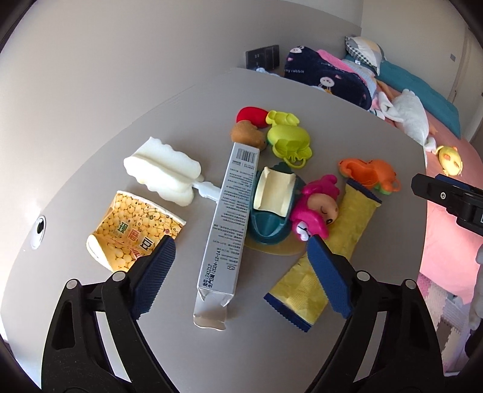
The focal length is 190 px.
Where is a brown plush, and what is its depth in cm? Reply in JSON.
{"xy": [244, 133], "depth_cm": 20.7}
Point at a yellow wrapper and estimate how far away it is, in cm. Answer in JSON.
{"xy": [133, 225], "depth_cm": 16.1}
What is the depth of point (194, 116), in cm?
28.1
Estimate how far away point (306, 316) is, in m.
0.116
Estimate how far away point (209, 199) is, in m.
0.192
